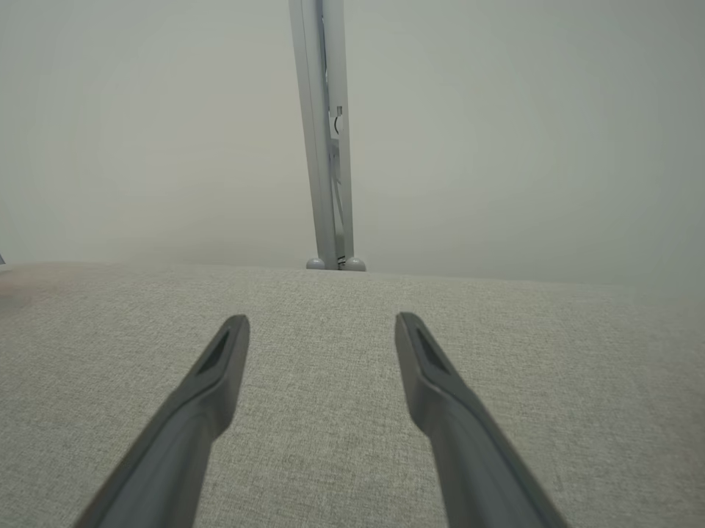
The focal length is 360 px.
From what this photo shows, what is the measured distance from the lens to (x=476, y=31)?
1.668 ft

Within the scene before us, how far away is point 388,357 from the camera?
25.5 cm

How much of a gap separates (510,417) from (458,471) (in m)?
0.17

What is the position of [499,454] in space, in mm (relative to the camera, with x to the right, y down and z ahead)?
(25, 33, 63)

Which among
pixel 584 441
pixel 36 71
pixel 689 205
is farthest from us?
pixel 36 71

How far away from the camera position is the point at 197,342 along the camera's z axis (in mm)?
274

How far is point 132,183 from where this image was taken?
2.390 feet

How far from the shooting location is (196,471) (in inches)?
2.50

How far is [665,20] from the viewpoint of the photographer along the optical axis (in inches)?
18.09

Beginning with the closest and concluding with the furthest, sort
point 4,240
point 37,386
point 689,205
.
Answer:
point 37,386
point 689,205
point 4,240

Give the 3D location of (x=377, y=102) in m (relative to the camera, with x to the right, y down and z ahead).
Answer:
(0.035, -0.245, 0.576)

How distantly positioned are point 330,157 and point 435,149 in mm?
172

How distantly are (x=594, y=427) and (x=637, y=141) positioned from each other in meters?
0.48

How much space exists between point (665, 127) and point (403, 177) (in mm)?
345

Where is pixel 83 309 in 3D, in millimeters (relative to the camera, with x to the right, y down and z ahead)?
(-268, 44, 332)

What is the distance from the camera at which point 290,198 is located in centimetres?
67.0

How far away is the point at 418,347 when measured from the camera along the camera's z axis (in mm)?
88

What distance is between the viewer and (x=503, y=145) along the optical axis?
0.56 m

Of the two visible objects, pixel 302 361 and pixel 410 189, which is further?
pixel 410 189

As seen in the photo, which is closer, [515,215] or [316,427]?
[316,427]

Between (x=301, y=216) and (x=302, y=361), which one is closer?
(x=302, y=361)

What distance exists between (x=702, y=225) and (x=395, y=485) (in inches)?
24.62

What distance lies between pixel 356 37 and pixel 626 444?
56.4 centimetres
